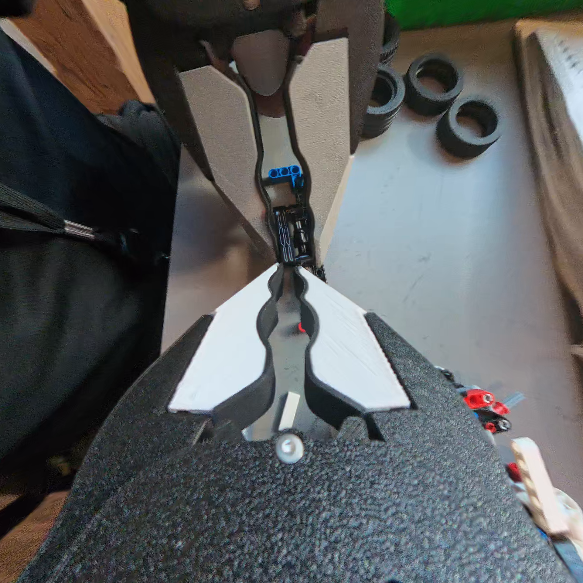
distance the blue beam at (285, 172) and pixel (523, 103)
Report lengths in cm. 20.2 cm
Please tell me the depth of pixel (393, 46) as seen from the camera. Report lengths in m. 0.177 m
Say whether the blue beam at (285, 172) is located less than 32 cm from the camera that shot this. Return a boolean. true
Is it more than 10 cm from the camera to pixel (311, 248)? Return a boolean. true
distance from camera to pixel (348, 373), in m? 0.073 m
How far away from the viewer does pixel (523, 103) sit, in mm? 197 mm
